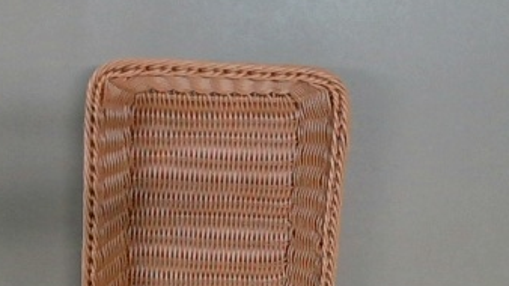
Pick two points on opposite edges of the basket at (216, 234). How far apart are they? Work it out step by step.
True size: about 24.2 cm
Opposite edges: (84, 229), (336, 235)
Size in pixels = sqrt((336 - 84)^2 + (235 - 229)^2) = 252 px
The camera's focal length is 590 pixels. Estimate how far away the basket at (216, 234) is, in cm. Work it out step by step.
Distance from the camera = focal length * true size / size in pixels = 590 * 24.2 / 252 = 56.7 cm
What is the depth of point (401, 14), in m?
0.594
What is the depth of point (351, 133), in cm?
60.8
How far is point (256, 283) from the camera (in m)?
0.621
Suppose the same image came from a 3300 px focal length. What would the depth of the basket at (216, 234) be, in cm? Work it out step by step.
Distance from the camera = focal length * true size / size in pixels = 3300 * 24.2 / 252 = 316.9 cm
